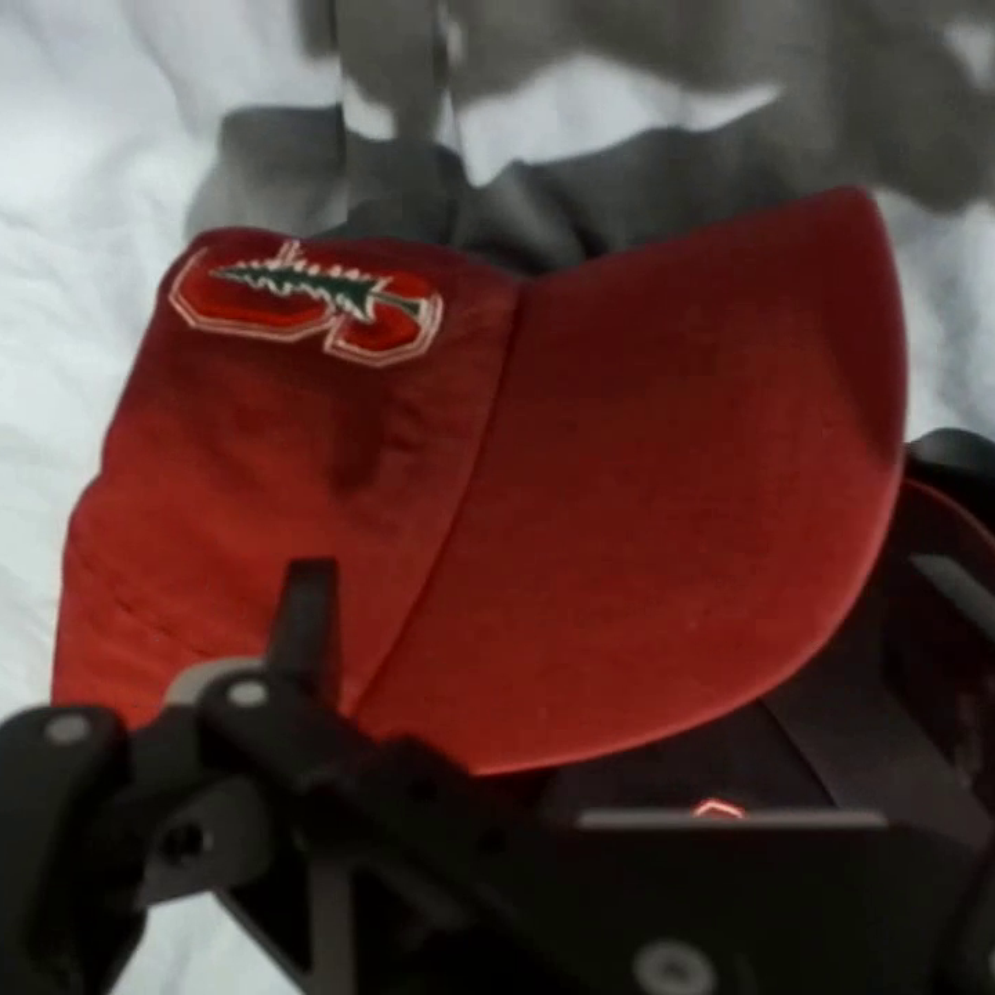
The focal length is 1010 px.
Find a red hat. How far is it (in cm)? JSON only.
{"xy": [581, 451], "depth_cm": 18.5}
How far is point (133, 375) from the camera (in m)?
0.21
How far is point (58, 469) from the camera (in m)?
0.39
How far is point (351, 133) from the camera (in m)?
0.25
